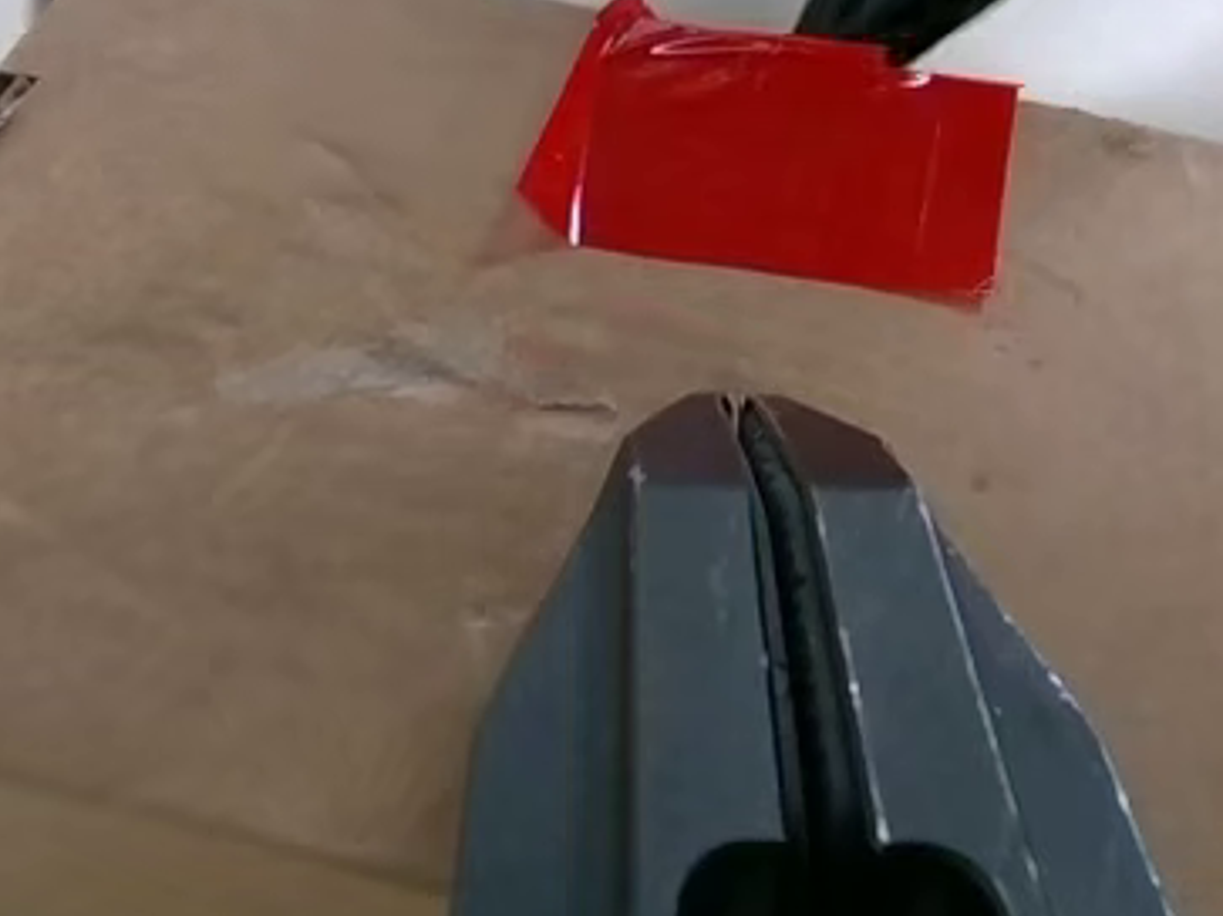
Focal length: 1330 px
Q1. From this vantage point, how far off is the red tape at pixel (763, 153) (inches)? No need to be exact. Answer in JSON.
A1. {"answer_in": 5}

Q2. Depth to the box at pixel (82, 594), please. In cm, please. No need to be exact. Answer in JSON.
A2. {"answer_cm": 10}

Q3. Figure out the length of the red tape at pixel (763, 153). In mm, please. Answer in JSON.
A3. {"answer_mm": 44}

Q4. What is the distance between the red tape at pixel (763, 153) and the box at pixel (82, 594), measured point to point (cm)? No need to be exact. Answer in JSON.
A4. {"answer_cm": 7}

